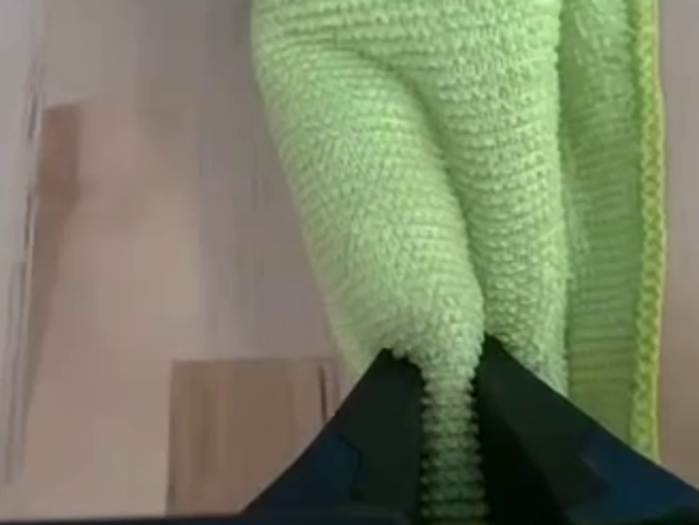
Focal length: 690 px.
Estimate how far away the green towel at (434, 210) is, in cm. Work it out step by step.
Physical span ≈ 5.4 cm
Edges: (302, 216), (662, 201)
Span in pixels = √((662 − 302)² + (216 − 201)²) = 360 px
Distance from the camera = focal length × physical span / span in pixels = 690 × 5.4 / 360 = 10.4 cm
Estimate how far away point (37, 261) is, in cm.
15.0
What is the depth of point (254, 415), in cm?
12.3
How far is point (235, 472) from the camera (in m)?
0.12
